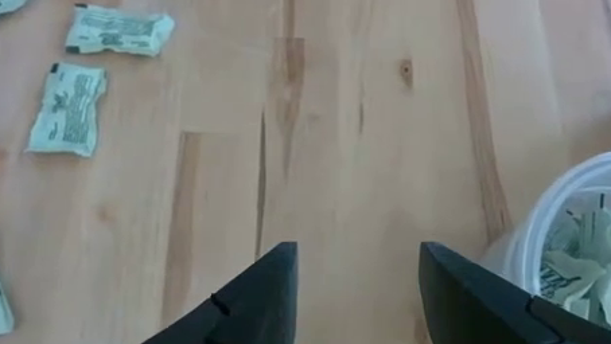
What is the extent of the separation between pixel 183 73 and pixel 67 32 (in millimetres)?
73

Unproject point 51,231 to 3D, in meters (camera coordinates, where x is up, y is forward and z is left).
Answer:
(-0.030, 0.222, 0.125)

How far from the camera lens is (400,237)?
0.225m

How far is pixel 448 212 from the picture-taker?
0.231 meters

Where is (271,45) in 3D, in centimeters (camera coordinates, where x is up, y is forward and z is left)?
(7.5, 26.5, 2.0)

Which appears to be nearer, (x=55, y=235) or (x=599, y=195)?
(x=599, y=195)

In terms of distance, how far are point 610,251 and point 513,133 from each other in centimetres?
11.5

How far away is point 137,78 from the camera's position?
254 mm

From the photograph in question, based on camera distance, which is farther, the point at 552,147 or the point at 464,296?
the point at 552,147

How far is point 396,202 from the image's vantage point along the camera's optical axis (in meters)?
0.232

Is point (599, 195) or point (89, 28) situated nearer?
point (599, 195)

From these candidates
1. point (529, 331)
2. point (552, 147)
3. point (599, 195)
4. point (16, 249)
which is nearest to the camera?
point (529, 331)

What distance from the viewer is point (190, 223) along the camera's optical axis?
0.739 ft

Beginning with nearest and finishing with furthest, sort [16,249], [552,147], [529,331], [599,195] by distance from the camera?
1. [529,331]
2. [599,195]
3. [16,249]
4. [552,147]

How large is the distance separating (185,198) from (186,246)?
2.5 centimetres

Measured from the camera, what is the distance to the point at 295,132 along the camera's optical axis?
24.5 centimetres

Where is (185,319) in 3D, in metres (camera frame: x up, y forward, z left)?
(-0.023, 0.068, 0.018)

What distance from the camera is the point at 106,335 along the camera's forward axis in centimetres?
20.5

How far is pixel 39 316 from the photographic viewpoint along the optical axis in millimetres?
207

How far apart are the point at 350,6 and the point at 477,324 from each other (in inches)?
9.41

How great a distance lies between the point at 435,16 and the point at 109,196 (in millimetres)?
219

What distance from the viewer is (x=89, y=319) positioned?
0.207m
